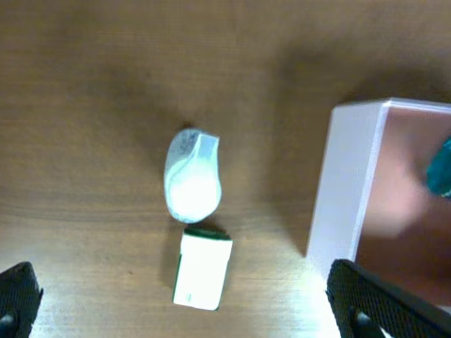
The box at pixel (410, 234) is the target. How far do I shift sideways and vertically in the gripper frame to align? You'd move 27.6 cm to the right and 16.5 cm down.
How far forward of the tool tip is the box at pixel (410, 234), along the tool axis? Approx. 23.2 cm.
